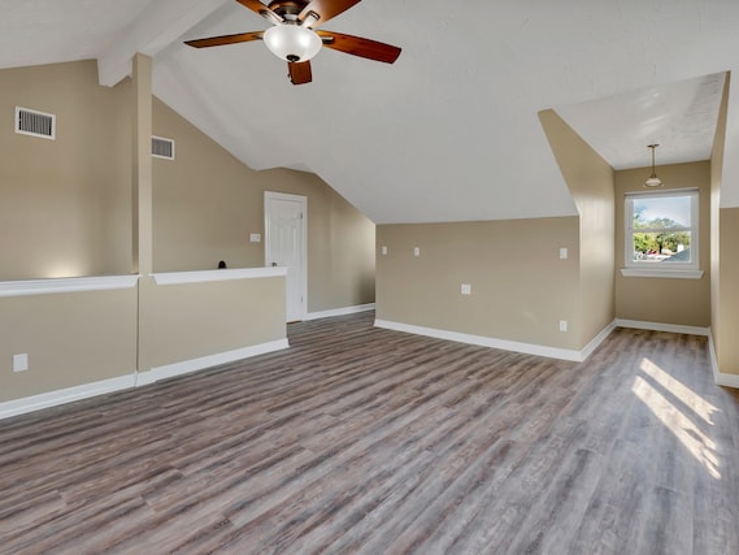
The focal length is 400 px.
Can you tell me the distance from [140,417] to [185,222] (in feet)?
9.97

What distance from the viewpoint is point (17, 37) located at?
3333 mm

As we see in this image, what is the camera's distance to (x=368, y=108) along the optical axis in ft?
13.3

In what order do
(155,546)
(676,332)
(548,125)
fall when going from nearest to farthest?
(155,546)
(548,125)
(676,332)

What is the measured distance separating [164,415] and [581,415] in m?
3.21

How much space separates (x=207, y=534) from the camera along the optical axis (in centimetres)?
184

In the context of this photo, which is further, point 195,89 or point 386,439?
point 195,89

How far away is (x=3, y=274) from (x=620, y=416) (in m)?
5.69

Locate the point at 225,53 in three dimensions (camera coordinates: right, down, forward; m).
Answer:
(-1.40, -2.18, 3.99)

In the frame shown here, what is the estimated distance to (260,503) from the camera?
2.06 metres

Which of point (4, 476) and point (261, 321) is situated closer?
point (4, 476)

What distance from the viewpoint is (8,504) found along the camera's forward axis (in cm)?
209

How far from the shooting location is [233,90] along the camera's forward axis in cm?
455

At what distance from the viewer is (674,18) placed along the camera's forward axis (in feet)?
7.50

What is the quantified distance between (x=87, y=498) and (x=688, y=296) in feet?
24.0

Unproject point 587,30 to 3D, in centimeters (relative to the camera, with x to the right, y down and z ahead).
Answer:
(141, -159, 254)

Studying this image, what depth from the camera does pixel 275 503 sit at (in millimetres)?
2058

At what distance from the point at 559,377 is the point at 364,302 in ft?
15.3

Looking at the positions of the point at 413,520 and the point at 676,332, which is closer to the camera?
the point at 413,520

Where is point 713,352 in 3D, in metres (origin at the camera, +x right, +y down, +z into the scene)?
(3.86, 0.84, 4.37)

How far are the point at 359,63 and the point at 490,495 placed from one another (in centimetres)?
340

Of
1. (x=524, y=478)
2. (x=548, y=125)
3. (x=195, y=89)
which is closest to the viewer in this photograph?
(x=524, y=478)

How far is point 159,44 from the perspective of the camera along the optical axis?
12.3 feet
